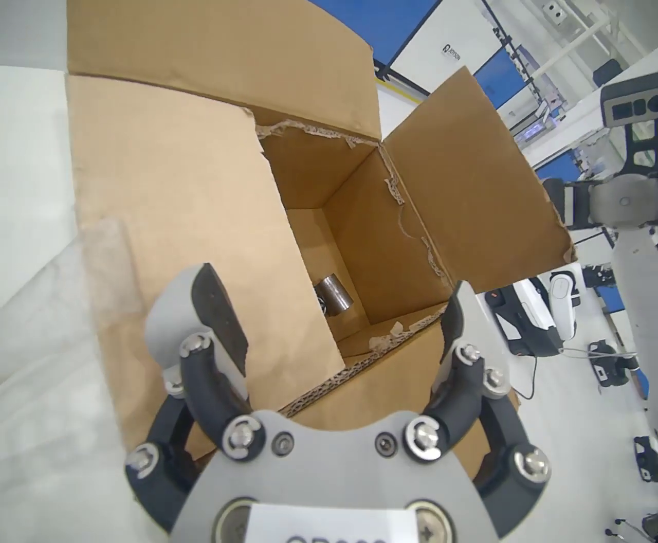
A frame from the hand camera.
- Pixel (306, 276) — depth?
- approx. 17.9 cm
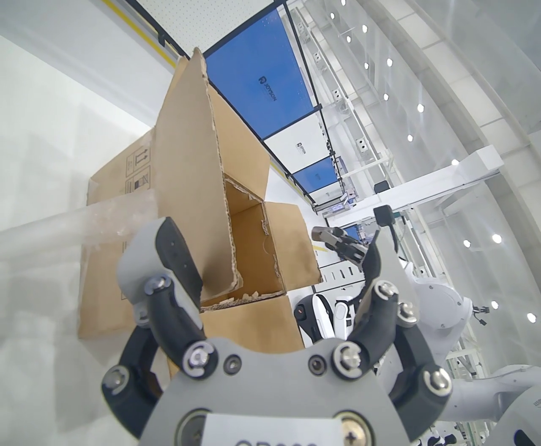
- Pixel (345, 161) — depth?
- approx. 620.6 cm
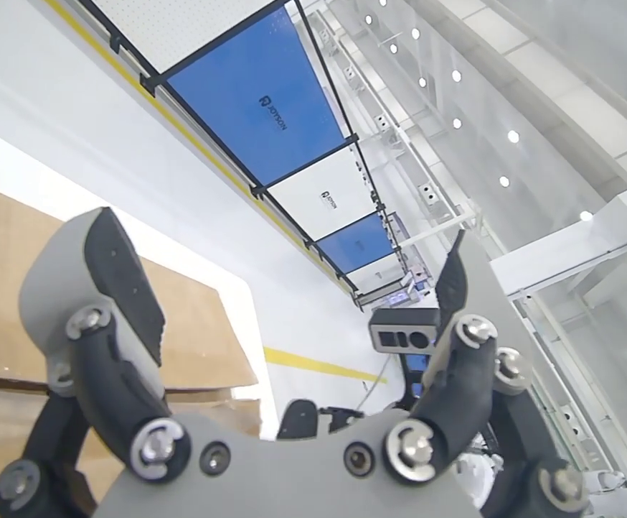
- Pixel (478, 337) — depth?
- approx. 8.5 cm
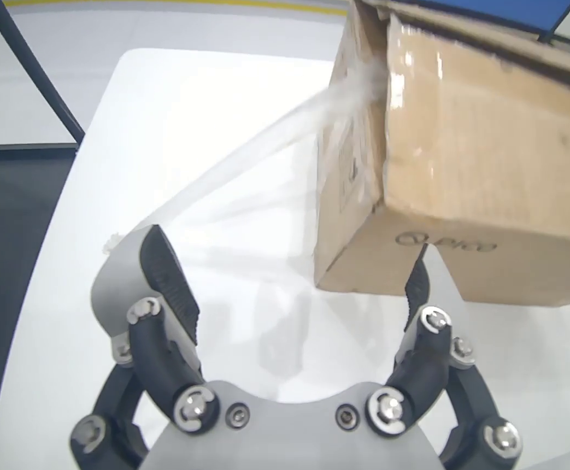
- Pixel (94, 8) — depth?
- approx. 153.4 cm
